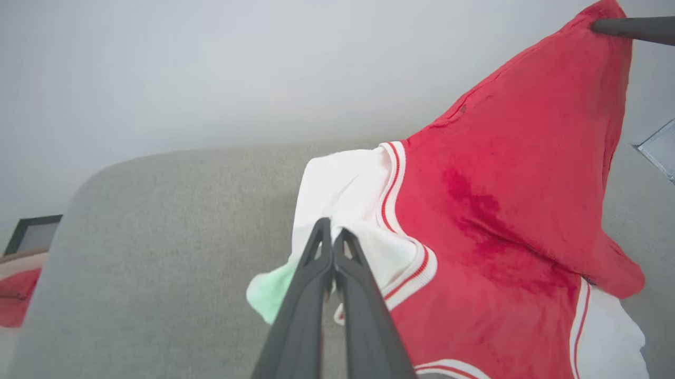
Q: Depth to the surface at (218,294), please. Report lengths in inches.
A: Close to 10.0 in.
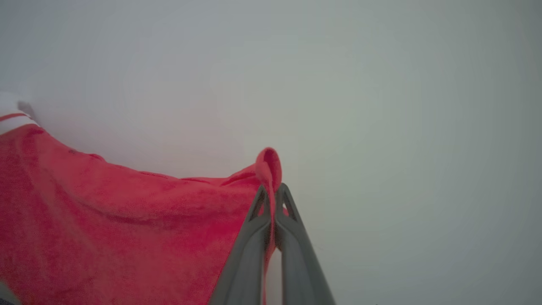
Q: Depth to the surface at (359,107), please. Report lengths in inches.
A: Close to 9.6 in.
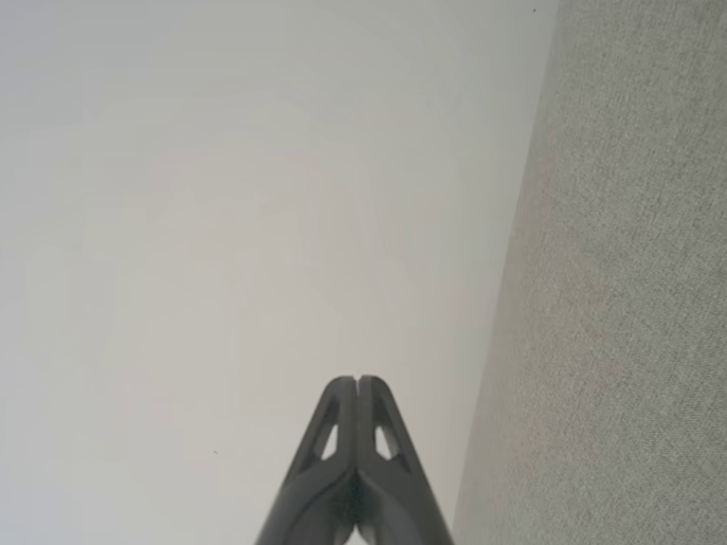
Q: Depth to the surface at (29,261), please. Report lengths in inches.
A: Close to 21.9 in.
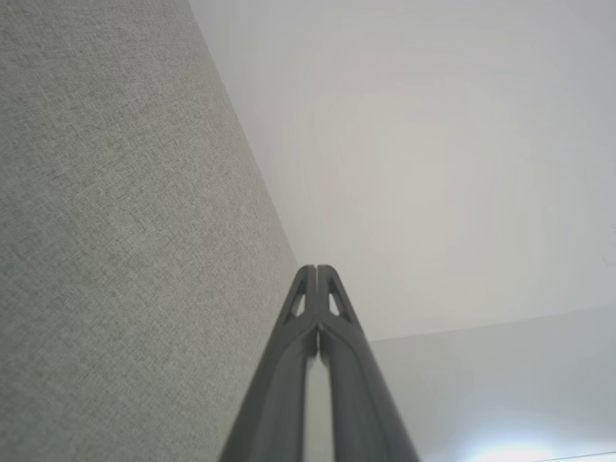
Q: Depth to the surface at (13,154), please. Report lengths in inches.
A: Close to 5.4 in.
